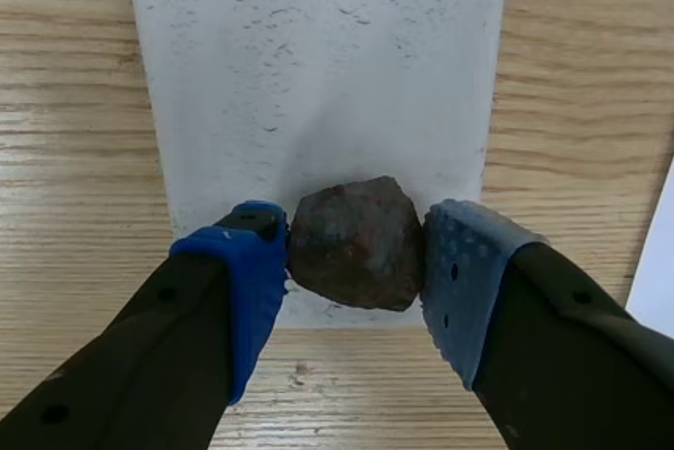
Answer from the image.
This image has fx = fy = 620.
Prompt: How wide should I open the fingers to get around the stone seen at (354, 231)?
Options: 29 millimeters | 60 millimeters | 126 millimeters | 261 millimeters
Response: 29 millimeters

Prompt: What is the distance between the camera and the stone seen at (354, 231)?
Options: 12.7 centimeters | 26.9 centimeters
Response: 12.7 centimeters

